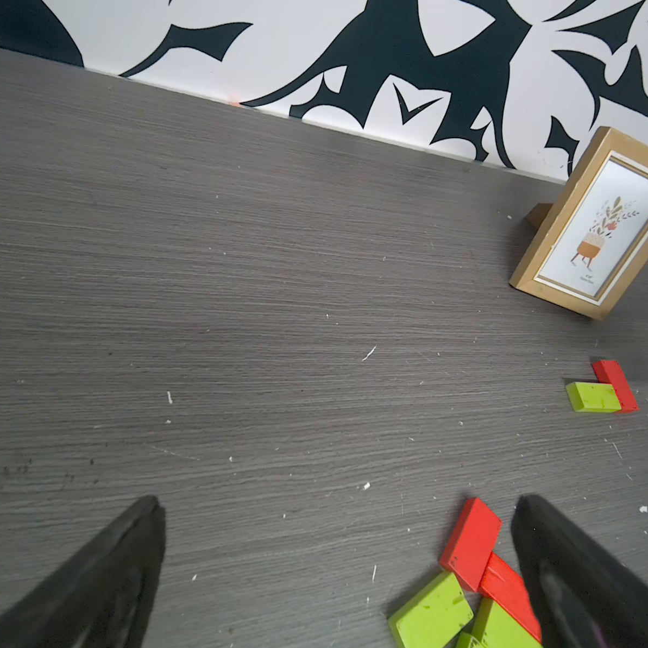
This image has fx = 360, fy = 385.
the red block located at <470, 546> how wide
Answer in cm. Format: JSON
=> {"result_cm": 3.6}
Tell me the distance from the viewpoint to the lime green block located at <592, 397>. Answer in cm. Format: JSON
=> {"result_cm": 42.0}
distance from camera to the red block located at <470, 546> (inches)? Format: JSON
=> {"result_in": 11.7}
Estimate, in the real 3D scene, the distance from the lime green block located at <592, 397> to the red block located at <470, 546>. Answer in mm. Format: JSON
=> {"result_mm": 241}
